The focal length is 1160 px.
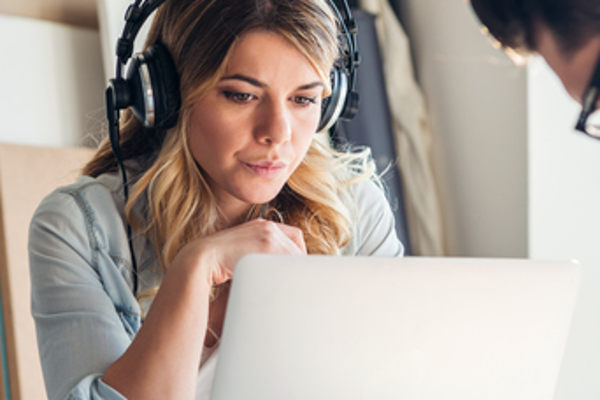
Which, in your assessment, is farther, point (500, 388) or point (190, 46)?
point (190, 46)

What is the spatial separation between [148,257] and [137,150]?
9.1 inches

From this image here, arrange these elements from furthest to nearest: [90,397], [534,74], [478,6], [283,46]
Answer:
[534,74] → [283,46] → [90,397] → [478,6]

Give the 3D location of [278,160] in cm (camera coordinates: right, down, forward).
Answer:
(-3, -6, 167)

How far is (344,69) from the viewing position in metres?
1.76

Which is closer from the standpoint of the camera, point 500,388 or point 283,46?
point 500,388

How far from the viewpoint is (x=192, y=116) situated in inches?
67.9

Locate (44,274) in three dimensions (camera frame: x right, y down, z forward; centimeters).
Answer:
(-33, 10, 151)

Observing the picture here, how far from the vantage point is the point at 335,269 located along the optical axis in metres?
1.02

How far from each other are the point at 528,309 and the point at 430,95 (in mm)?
1990

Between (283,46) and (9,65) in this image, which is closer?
(283,46)

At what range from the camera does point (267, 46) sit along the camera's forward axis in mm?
1674

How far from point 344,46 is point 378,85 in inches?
45.1

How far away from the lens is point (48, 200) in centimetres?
160

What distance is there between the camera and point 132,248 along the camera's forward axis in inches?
64.5

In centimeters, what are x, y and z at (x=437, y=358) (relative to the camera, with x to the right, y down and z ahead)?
(13, 14, 104)

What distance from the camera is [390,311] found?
3.38 ft

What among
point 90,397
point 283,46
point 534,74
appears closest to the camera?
point 90,397

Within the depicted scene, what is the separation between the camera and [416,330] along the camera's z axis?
1.04 m

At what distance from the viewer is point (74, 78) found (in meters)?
3.00

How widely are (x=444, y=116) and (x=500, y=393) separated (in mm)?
1956

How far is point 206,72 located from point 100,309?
40 cm

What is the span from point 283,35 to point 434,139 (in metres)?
1.37
